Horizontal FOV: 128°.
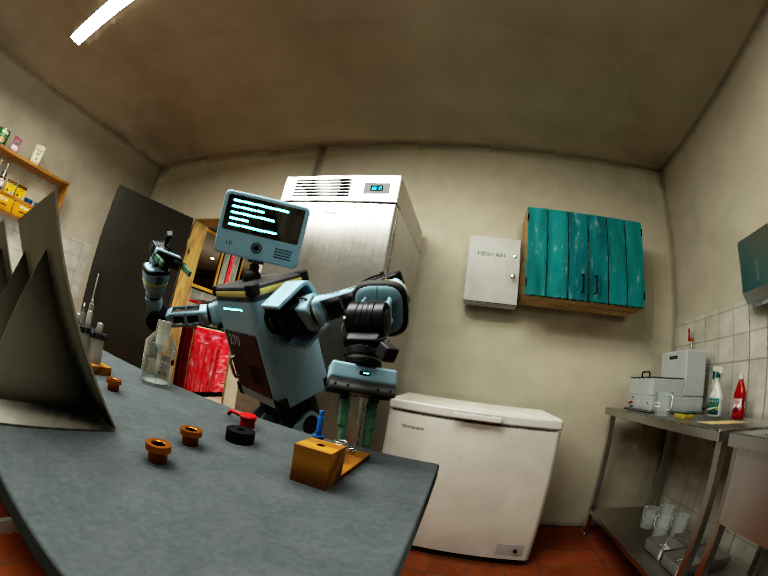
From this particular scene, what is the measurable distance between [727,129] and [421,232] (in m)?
2.316

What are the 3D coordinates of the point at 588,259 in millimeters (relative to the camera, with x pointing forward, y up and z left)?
(1926, 182, -1305)

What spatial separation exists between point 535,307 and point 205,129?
11.029ft

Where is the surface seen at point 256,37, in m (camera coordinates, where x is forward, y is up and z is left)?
(1.739, 1.651, 0.840)

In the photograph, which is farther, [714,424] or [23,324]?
[714,424]

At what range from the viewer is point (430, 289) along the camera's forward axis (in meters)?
2.446

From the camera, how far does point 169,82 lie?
2.142 meters

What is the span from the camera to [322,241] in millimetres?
1798

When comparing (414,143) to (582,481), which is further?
(414,143)

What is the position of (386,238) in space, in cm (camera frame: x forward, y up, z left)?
(171.1, 24.8, -1.3)

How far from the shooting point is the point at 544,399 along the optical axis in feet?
6.767

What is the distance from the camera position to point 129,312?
8.514 ft

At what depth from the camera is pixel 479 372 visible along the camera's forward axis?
7.285 ft

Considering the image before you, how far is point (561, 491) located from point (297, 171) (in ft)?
11.203

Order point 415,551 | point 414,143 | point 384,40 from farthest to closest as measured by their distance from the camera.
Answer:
point 414,143 → point 384,40 → point 415,551

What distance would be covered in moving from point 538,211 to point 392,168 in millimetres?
1283

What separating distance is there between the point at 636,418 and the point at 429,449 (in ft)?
3.698

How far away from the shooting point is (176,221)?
9.792ft

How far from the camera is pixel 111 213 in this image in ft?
7.846

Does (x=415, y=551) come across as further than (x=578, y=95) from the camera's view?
No

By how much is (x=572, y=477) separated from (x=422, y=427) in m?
1.277

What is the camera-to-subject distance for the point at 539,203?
2.395 meters

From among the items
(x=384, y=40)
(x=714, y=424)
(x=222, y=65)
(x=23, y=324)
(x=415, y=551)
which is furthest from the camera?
(x=222, y=65)
